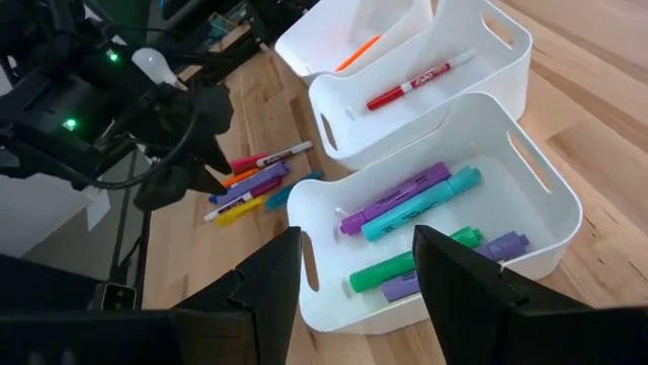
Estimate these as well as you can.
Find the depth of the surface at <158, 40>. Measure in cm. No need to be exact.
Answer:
89 centimeters
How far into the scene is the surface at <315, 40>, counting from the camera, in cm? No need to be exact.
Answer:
49 centimeters
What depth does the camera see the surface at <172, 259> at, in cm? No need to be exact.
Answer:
48 centimeters
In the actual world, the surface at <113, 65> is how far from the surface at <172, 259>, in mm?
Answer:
291 millimeters
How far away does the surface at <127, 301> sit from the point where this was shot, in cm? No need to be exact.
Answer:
45 centimeters
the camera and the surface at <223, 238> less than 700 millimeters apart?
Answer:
yes
